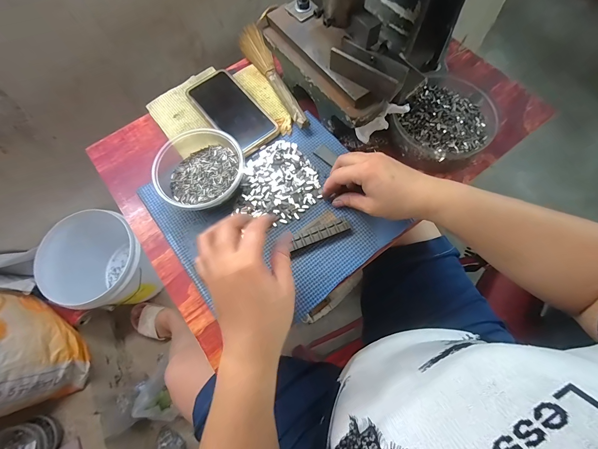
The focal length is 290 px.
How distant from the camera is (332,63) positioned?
357mm

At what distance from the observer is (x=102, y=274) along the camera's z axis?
3.287 feet

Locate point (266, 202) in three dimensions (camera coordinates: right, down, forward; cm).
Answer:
(-4.3, -2.9, 38.2)

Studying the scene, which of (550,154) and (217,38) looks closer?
(217,38)

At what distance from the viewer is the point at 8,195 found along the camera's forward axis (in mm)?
690

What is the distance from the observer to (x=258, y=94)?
45.8cm

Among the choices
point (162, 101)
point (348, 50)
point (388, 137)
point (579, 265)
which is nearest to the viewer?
point (579, 265)

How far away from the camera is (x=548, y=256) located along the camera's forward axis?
0.289 meters

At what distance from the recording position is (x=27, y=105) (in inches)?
21.09

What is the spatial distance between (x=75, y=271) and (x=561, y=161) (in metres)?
2.097

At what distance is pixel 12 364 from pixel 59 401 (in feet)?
0.759

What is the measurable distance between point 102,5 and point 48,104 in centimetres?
22.4

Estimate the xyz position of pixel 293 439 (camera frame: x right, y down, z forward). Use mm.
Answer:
(-10, 370, 495)

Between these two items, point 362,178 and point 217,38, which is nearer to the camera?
point 362,178

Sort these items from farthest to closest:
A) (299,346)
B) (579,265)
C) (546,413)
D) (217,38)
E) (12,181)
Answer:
(299,346), (12,181), (217,38), (579,265), (546,413)

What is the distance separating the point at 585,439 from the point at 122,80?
78.1 cm

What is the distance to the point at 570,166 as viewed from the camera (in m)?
1.387

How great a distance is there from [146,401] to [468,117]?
1033 millimetres

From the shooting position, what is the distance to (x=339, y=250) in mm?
363

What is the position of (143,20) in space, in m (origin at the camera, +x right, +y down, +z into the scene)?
(-0.270, -0.354, 0.499)

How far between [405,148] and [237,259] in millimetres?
284

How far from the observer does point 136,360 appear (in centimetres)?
95.2
